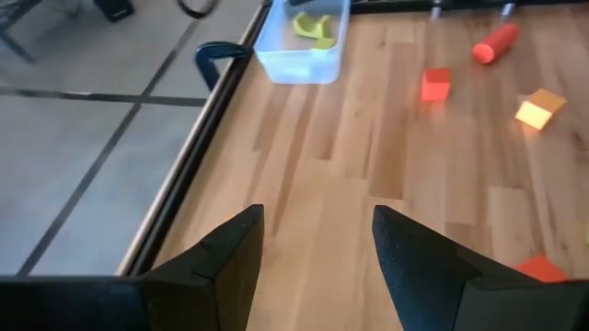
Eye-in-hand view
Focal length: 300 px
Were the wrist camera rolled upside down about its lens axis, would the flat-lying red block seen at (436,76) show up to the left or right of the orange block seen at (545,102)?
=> right
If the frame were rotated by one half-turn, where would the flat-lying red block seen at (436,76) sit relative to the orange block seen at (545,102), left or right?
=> right
